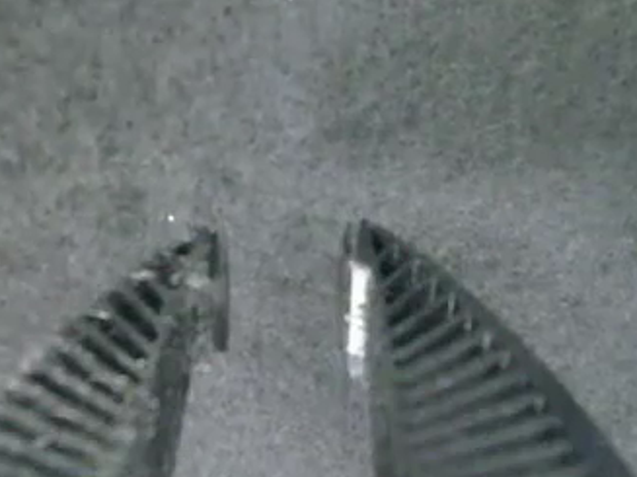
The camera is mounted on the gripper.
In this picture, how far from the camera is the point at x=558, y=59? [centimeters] 12.6 cm
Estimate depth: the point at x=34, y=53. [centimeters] 12.9 cm
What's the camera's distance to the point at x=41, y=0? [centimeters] 12.5 cm
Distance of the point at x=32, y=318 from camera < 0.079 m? no
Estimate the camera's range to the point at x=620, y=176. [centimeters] 13.7 cm
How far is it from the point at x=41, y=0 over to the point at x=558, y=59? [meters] 0.076 m
